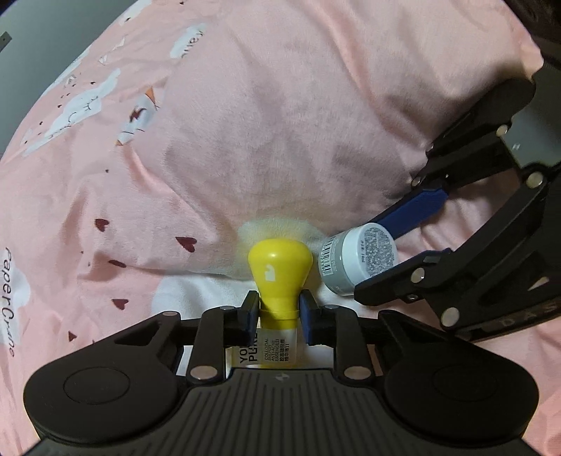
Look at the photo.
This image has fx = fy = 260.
Is a pink blanket visible? yes
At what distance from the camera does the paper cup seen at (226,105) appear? can't see any paper cup
